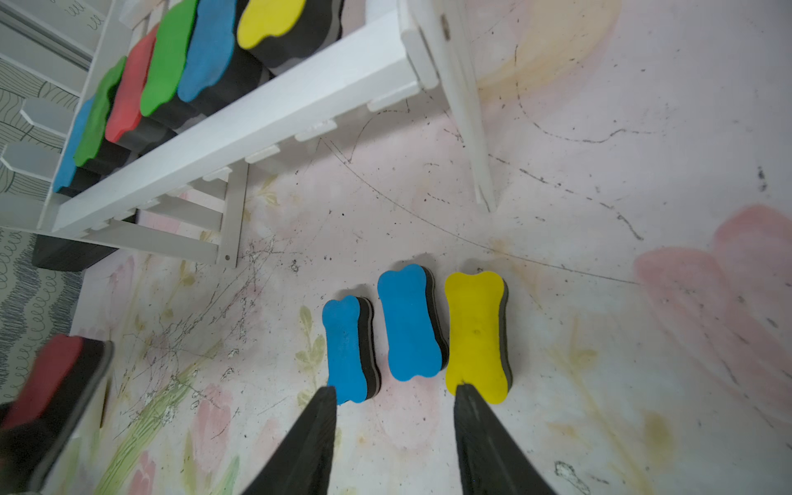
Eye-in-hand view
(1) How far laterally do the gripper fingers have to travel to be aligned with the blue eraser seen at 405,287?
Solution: About 0.9cm right, I think.
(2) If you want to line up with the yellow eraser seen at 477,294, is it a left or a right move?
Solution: Right, as far as I can tell.
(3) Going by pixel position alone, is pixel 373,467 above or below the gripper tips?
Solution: Pixel 373,467 appears below the gripper tips in the picture.
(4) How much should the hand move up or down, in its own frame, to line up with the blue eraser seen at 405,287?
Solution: You'd move 2.8cm down.
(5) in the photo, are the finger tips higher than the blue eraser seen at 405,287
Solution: No.
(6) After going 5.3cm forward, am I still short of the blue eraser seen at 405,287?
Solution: yes
